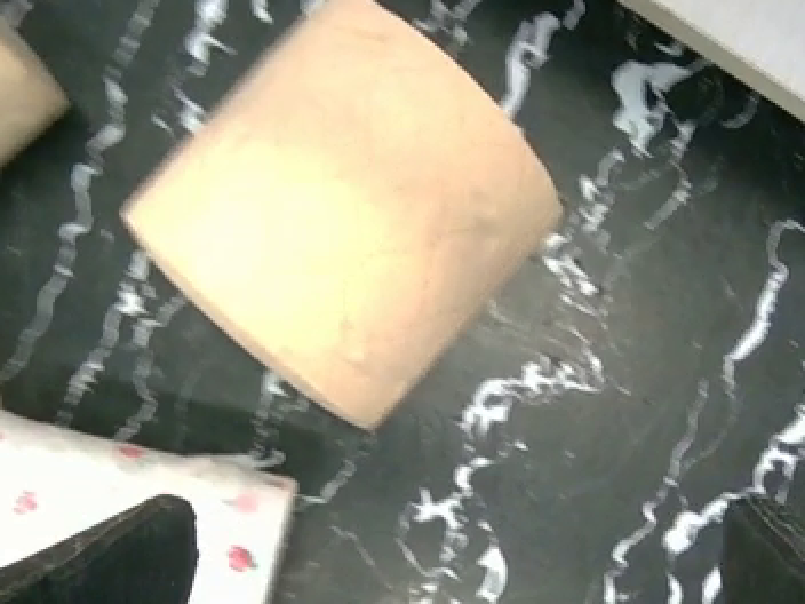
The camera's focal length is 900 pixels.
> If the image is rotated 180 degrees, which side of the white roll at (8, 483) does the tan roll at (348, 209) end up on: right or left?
left
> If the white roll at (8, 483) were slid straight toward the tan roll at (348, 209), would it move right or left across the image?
right
